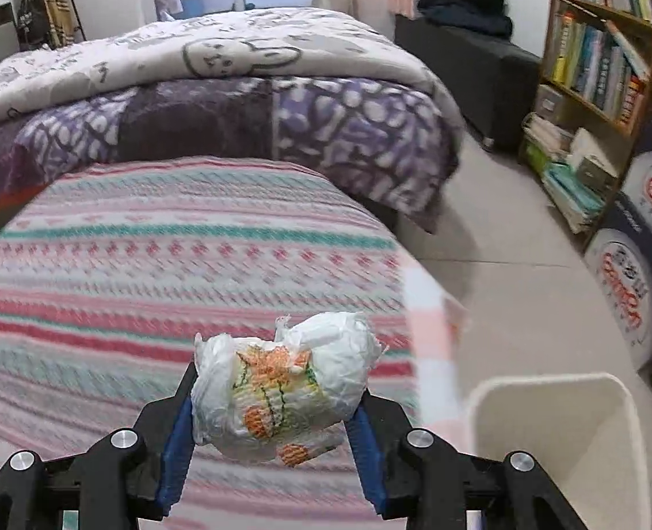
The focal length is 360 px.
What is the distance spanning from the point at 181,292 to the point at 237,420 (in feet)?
0.850

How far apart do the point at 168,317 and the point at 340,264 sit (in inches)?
6.89

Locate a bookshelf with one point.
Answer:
(609, 53)

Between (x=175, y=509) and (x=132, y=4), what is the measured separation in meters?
2.852

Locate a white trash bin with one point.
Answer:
[563,456]

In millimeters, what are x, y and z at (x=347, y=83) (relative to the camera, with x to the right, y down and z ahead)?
(42, -290, 520)

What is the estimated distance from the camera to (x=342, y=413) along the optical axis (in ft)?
0.306

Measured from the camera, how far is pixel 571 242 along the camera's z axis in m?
0.858

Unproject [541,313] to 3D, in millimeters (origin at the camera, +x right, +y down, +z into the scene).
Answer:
(478, 96, 672)

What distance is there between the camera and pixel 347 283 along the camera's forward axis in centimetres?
34.2

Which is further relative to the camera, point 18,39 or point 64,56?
point 18,39

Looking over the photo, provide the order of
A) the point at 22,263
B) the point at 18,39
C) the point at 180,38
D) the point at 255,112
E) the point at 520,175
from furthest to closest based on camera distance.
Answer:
the point at 18,39, the point at 520,175, the point at 180,38, the point at 255,112, the point at 22,263

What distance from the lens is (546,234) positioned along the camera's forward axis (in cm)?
87.2

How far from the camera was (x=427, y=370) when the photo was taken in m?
0.279

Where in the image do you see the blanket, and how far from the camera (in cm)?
(160, 266), 34.1 cm

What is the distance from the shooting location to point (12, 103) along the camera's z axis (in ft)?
1.675

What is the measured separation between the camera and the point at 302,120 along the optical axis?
50.8 cm

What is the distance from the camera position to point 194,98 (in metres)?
0.494

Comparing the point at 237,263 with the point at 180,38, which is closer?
the point at 237,263

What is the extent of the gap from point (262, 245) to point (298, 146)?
0.737 feet
